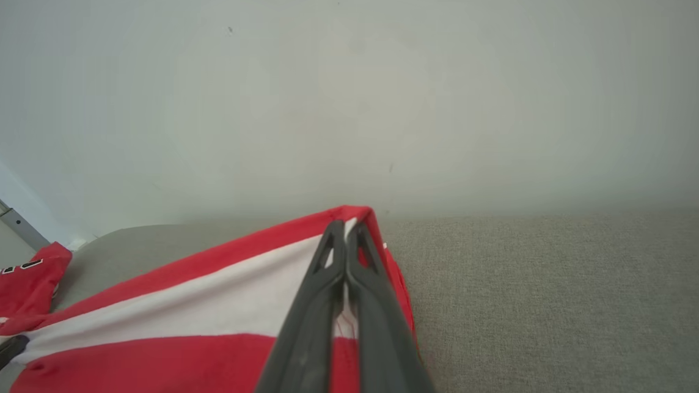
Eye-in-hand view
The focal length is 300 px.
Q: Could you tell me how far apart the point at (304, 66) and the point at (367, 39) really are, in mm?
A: A straight line from the point at (304, 66) to the point at (367, 39) would be 79 mm long.
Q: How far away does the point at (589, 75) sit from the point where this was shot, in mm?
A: Along the camera's viewing axis, the point at (589, 75) is 278 mm out.
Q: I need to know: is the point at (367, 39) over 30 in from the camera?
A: No
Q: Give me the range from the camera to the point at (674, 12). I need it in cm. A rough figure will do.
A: Looking through the camera, the point at (674, 12) is about 23 cm away.
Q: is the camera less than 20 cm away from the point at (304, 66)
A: No
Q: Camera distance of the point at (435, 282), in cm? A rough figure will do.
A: The range from the camera to the point at (435, 282) is 23 cm.
